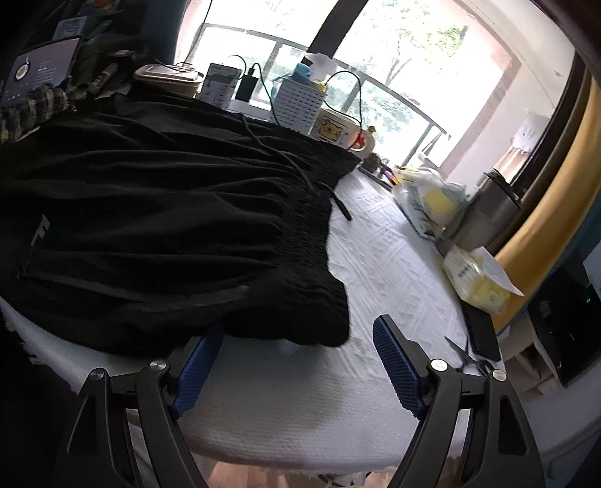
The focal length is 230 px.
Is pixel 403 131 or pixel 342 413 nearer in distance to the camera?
pixel 342 413

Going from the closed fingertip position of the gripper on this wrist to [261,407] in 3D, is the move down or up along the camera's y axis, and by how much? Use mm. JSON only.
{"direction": "down", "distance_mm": 41}

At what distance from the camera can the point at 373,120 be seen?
5.757 feet

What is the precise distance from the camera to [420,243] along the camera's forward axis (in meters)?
0.314

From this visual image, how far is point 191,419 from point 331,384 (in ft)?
0.271

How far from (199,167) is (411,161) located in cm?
224.8

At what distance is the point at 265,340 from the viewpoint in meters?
0.129

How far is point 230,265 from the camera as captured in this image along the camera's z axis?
128 millimetres

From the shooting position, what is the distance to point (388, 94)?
1.543m

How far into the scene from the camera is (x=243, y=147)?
25.0 cm

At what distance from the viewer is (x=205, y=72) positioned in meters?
0.386

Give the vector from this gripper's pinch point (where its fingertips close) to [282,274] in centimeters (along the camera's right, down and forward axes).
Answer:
(-1.0, -2.7, 0.2)

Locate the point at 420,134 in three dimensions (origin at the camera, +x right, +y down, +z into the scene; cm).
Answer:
(116.3, -117.2, 175.9)

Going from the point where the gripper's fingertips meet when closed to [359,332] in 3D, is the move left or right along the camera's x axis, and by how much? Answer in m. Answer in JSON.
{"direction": "right", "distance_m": 0.043}

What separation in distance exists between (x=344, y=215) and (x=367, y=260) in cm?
7.1

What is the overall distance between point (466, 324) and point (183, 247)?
30.6 cm

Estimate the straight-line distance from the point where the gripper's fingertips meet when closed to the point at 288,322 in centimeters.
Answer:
1.7

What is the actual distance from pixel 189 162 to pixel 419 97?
2238 millimetres

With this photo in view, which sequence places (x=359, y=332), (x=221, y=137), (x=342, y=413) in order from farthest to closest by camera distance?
1. (x=221, y=137)
2. (x=359, y=332)
3. (x=342, y=413)

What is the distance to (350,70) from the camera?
1.440 m

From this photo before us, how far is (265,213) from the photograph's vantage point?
0.590ft

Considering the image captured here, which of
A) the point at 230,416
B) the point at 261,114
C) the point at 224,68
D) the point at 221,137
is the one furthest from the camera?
the point at 261,114

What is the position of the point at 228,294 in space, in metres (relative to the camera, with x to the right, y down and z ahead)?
(-0.035, 0.019, 0.111)

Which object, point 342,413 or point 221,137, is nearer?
point 342,413

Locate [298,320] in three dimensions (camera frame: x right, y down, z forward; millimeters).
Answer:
(0, 32, 115)

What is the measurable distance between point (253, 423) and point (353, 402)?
0.062 metres

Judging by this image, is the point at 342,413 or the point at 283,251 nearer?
the point at 342,413
